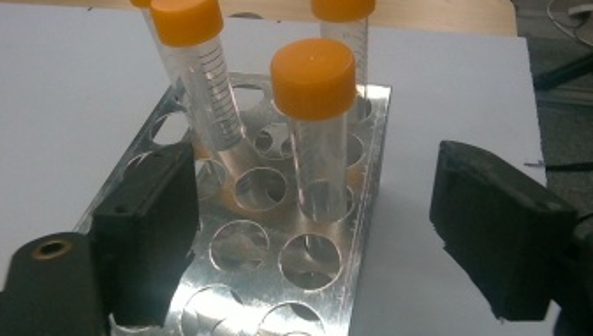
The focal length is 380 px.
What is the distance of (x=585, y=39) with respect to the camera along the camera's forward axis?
1351mm

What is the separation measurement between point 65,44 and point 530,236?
0.395m

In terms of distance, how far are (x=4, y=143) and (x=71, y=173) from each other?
0.071 metres

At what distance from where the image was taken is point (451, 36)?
11.91 inches

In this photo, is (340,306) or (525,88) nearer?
(340,306)

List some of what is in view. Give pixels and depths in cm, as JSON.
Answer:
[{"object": "metal rack", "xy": [268, 312], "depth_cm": 10.9}]

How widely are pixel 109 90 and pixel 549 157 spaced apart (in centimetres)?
117.4

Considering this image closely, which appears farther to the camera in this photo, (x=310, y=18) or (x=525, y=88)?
(x=310, y=18)

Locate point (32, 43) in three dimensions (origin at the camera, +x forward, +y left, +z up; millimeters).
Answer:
(353, 249, 118)

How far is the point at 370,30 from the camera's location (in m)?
0.317

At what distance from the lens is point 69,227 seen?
22.2 centimetres

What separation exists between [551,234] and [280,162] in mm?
90

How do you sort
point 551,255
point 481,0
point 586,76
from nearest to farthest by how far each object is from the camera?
point 551,255 → point 481,0 → point 586,76

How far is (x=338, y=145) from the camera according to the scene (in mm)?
108

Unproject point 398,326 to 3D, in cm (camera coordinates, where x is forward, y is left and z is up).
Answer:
(17.6, -4.7, -7.3)

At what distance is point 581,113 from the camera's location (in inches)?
46.17

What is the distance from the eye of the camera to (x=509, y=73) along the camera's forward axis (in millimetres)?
271

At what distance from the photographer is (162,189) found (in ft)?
0.260
